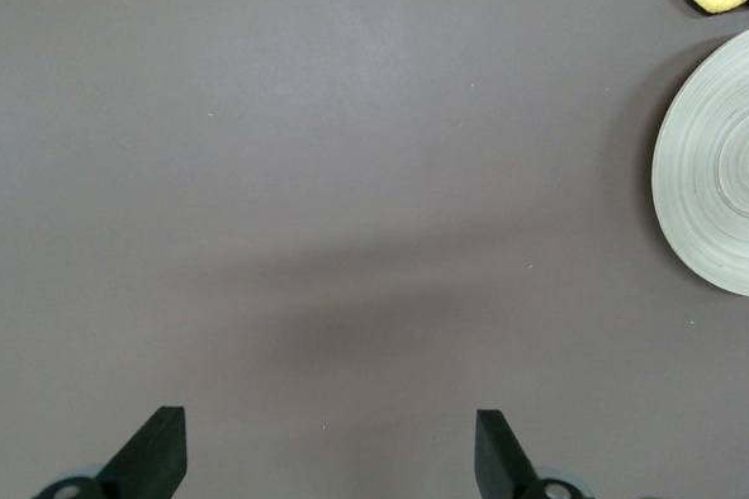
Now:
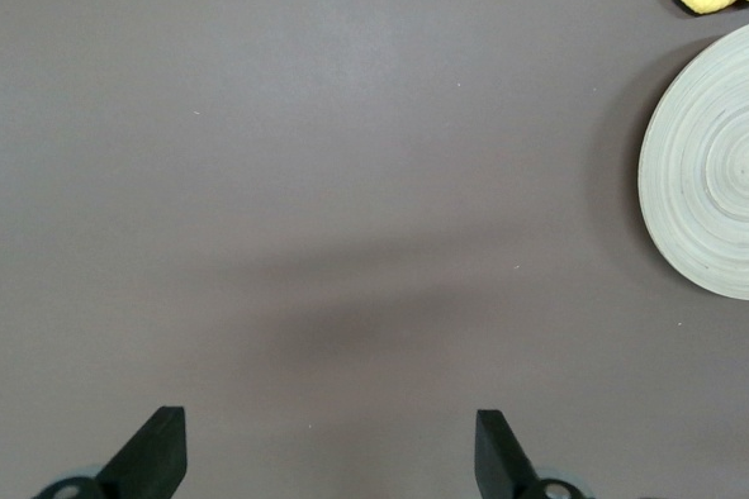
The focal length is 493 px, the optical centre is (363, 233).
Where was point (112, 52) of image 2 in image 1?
[126, 54]
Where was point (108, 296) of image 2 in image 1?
[121, 298]
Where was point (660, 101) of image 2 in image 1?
[674, 100]
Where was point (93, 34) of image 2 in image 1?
[107, 36]
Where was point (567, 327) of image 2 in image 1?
[580, 326]
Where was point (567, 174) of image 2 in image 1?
[580, 173]
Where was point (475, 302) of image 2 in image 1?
[489, 301]
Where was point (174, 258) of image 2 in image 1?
[187, 260]
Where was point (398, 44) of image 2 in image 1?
[412, 45]
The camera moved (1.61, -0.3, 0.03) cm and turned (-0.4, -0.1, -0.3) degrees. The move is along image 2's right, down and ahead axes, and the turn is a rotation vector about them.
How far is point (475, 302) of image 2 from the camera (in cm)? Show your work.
In image 1: (489, 301)
Lens distortion: small
Corrected for the turn = (489, 301) rotated by (0.4, 0.1, 0.3) degrees = (489, 298)
Disparity in x = 489 − 475 = 14 px
Pixels from centre = 489 − 363 = 126 px
Depth = (focal length × move right − pixels from centre × move ahead) / disparity = (493 × 1.61 − 126 × 0.03) / 14 = (793.73 − 3.78) / 14 = 789.95 / 14 = 56.4 cm
